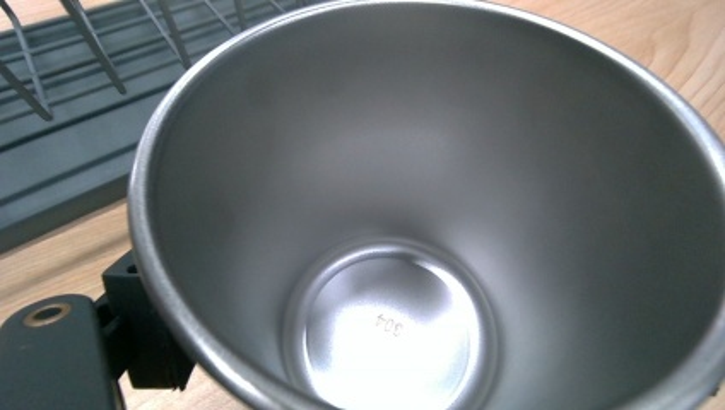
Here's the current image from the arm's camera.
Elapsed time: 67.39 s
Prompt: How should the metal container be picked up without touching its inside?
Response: Grip it by the outside wall.

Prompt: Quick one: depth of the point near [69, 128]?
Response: Maybe 7.0 inches.

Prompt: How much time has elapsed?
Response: The elapsed time is 67.39 s.

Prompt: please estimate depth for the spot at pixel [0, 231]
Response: I'd estimate 6.1 inches.

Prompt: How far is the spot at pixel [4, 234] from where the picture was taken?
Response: Depth: 6.1 inches.

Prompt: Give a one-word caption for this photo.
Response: Cup

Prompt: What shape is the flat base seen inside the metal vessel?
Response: The base is round.

